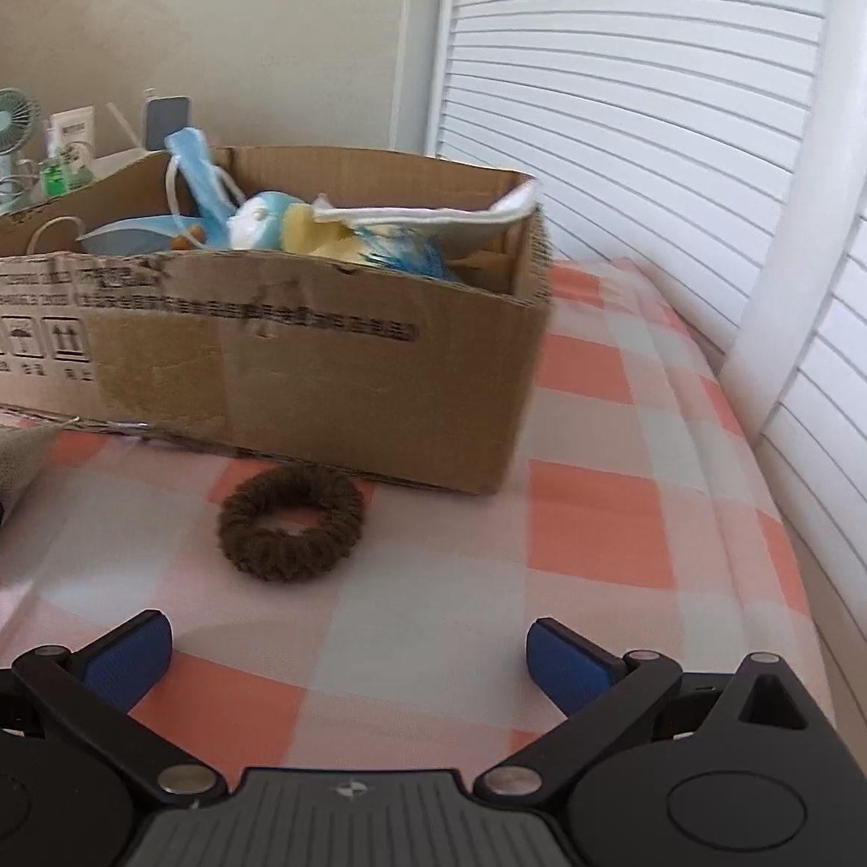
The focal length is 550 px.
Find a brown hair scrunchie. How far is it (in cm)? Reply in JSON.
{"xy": [268, 553], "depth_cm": 16.1}
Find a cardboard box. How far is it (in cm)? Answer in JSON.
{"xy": [268, 353], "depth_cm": 16.3}
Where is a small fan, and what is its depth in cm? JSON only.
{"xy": [5, 118], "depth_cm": 51.2}
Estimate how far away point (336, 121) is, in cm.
78.6
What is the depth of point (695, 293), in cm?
34.3
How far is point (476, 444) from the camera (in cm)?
17.0
